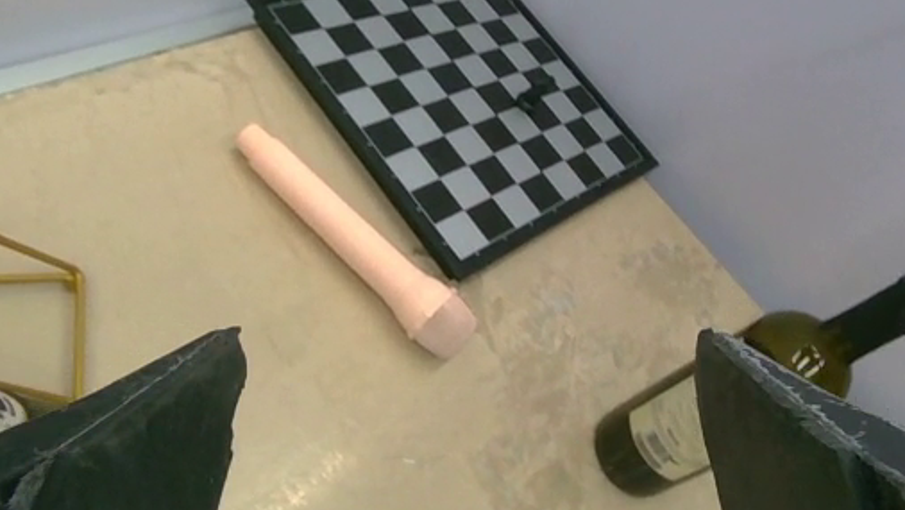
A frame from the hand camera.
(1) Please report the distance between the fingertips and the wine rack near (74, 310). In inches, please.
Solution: About 16.9in.
